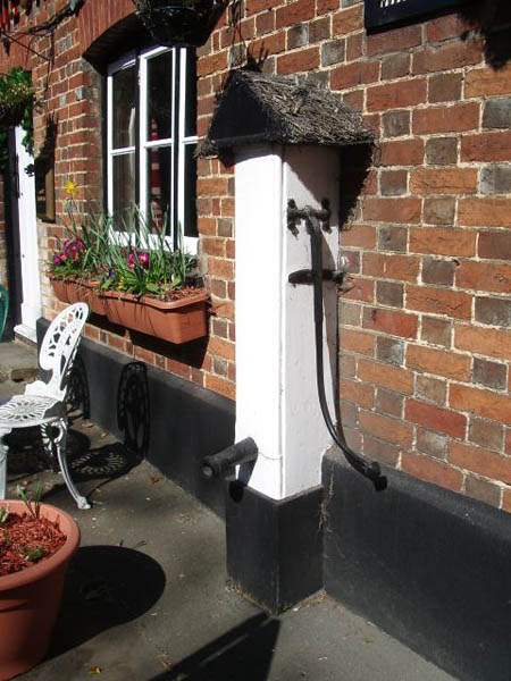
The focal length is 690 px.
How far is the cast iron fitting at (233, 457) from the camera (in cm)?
223.3
